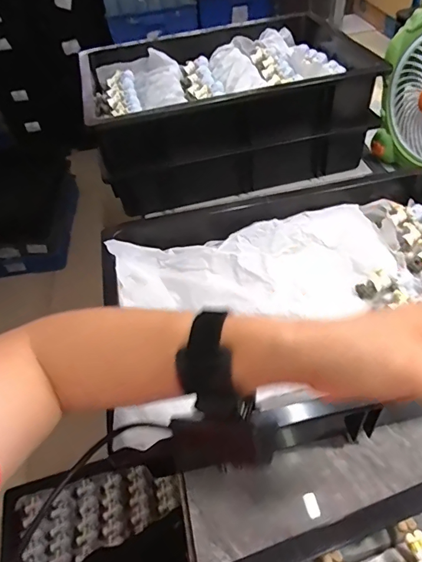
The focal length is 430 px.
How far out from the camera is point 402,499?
0.301 meters

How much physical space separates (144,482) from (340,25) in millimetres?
1404

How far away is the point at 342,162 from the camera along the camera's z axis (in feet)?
2.404

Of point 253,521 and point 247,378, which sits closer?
point 247,378

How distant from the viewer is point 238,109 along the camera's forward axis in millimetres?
600

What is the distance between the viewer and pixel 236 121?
61.6cm

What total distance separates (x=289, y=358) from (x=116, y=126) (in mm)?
502

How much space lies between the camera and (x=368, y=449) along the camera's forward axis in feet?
1.381

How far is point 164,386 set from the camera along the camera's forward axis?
0.286m

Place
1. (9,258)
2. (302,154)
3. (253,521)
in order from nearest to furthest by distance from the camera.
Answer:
(253,521), (302,154), (9,258)

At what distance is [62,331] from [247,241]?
0.972 feet

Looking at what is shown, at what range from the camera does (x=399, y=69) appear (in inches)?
26.01

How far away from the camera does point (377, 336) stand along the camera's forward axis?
0.220 meters

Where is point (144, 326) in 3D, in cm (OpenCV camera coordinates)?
(-4.4, 3.0, 28.5)

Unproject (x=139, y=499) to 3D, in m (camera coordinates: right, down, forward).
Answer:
(-0.193, 0.594, 1.168)

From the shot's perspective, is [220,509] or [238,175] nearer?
[220,509]

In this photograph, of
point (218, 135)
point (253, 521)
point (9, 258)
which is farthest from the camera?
point (9, 258)

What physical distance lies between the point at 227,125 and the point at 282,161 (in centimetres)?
12.6

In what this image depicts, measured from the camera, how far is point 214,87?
0.744 metres

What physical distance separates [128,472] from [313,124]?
39.85 inches

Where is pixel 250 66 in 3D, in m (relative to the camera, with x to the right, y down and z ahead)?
(0.068, -0.375, 0.751)

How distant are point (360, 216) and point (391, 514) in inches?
15.01

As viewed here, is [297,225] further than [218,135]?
No
